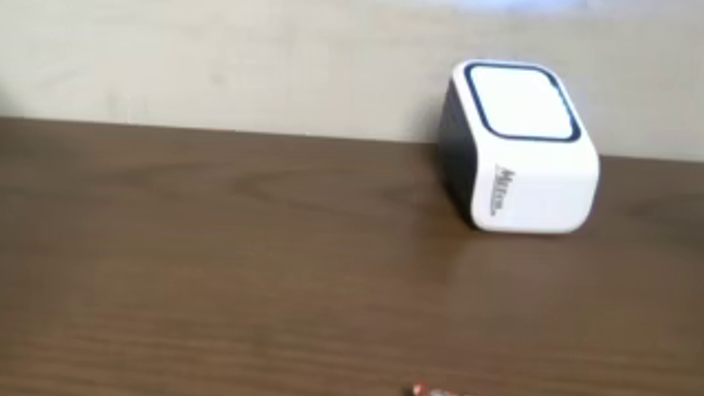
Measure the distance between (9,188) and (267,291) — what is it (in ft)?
0.680

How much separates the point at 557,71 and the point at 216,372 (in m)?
0.423

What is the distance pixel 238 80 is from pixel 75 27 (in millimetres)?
139

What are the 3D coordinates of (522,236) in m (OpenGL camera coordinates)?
(0.118, -0.028, -0.527)

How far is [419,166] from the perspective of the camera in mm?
610

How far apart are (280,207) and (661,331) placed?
0.250 metres

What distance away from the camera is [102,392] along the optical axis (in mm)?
322

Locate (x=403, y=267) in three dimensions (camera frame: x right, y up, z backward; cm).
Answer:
(3.1, -4.5, -46.6)

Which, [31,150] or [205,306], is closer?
[205,306]

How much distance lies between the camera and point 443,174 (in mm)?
598

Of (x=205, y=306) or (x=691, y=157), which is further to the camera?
(x=691, y=157)

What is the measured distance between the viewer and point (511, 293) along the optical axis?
460mm

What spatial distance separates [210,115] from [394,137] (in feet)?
0.536

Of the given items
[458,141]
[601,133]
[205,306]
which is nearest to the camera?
[205,306]

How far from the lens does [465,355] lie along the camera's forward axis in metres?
0.398

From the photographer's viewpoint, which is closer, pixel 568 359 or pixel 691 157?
pixel 568 359

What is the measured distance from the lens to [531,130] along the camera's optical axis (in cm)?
52.2

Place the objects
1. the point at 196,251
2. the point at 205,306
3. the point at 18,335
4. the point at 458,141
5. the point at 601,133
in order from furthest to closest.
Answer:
the point at 601,133
the point at 458,141
the point at 196,251
the point at 205,306
the point at 18,335

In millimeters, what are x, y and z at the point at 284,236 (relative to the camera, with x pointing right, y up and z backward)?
(-46, -26, -475)

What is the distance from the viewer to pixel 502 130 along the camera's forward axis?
517mm

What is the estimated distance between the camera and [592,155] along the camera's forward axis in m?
0.516

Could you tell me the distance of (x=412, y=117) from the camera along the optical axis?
641 mm

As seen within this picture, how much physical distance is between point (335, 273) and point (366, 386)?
0.328ft
